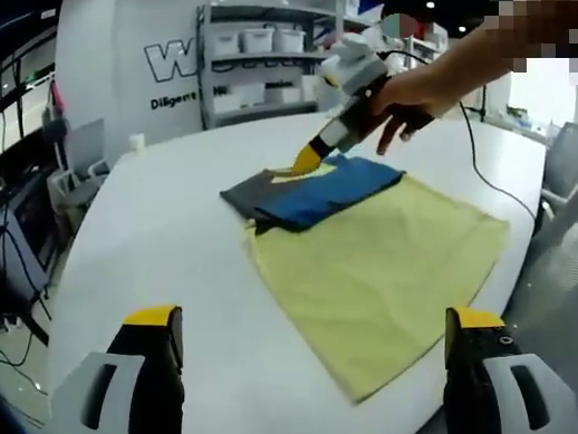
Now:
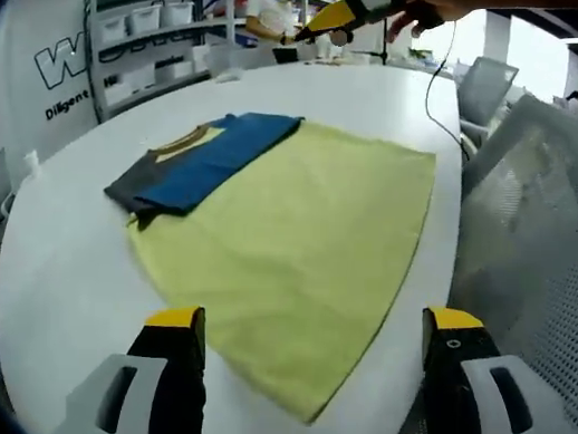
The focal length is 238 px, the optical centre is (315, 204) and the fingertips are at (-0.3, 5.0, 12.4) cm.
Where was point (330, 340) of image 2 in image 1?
[392, 348]
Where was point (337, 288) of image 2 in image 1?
[407, 312]
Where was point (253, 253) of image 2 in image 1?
[350, 275]
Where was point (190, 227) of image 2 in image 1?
[300, 242]
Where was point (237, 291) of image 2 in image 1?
[331, 300]
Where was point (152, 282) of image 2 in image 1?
[264, 280]
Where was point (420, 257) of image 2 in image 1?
[476, 303]
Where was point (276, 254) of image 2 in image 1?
[366, 279]
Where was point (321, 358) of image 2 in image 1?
[382, 359]
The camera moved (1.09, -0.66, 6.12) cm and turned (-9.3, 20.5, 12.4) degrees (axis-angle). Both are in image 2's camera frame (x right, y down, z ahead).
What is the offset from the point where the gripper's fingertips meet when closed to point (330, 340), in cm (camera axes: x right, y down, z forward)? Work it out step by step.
Same point in image 1: (392, 348)
Lens distortion: too large to triangulate
Depth by eye: about 13.5 cm
Right of the camera: about 1.0 cm
Down from the camera: about 8.8 cm
Offset = (right, down, depth) - fingertips = (1.0, 8.8, 13.5) - (-0.3, 5.0, 12.4) = (1.3, 3.8, 1.1) cm
Between the fingers? no
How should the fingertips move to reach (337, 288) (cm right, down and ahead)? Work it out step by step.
Same point in image 1: (407, 312)
Lens distortion: too large to triangulate
Depth by eye: about 16.7 cm
Right of the camera: about 1.6 cm
Down from the camera: about 6.2 cm
Offset = (right, down, depth) - fingertips = (1.6, 6.2, 16.7) - (-0.3, 5.0, 12.4) = (1.9, 1.2, 4.3) cm
Between the fingers? no
